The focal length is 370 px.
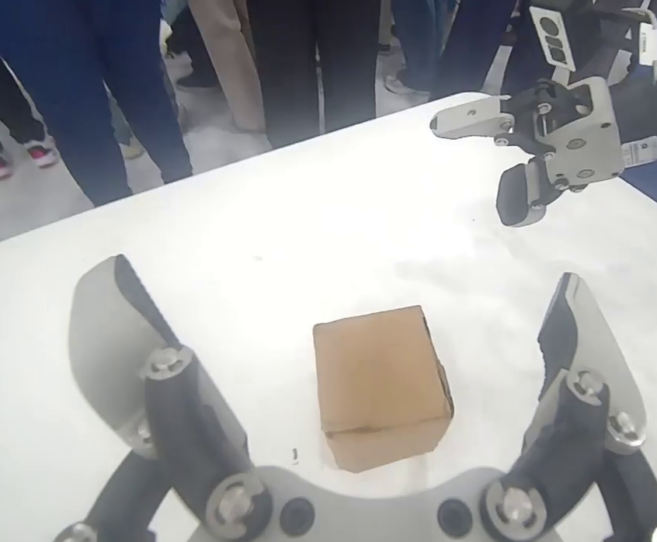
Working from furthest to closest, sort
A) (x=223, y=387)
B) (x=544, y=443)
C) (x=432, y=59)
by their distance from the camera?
1. (x=432, y=59)
2. (x=223, y=387)
3. (x=544, y=443)

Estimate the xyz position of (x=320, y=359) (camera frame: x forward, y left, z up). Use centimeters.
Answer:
(25.3, 0.5, -5.9)

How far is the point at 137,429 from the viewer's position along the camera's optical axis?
8.3 cm

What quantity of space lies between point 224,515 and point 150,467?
0.036 metres

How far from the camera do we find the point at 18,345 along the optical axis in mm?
389

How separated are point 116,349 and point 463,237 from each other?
38.9 cm

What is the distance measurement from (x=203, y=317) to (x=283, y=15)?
0.919m

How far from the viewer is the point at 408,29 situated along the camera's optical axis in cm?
152.5

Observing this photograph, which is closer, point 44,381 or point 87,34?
point 44,381

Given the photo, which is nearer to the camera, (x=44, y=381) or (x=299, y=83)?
(x=44, y=381)

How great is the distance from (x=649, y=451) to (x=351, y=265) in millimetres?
313

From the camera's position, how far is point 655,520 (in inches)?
2.38

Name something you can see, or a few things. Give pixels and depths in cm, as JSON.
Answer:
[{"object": "carton", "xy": [378, 385], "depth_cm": 23.8}]

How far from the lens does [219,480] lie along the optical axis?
0.224 ft

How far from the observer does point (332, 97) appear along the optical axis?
1150 mm

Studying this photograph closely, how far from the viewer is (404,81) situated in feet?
5.746

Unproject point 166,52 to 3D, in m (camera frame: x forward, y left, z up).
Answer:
(2.219, 0.948, 1.275)

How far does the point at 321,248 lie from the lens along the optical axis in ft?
1.395
